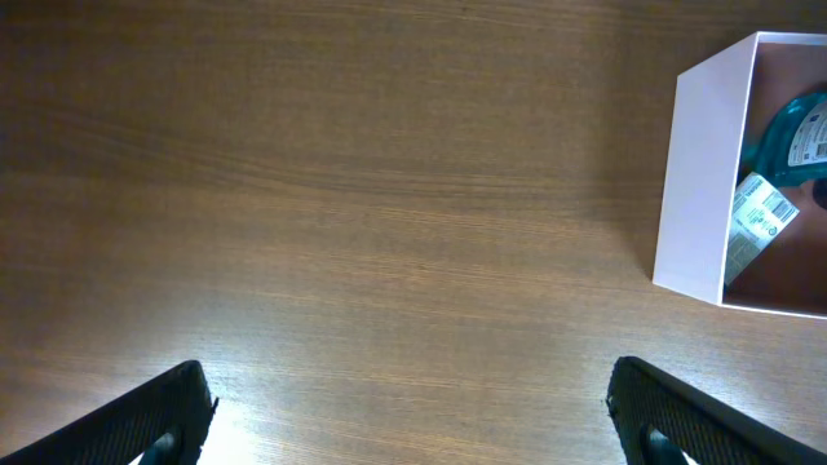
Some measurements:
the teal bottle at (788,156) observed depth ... 33cm
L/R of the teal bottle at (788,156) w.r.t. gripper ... Right
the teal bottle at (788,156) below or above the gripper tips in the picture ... Above
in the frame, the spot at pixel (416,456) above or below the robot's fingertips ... Below
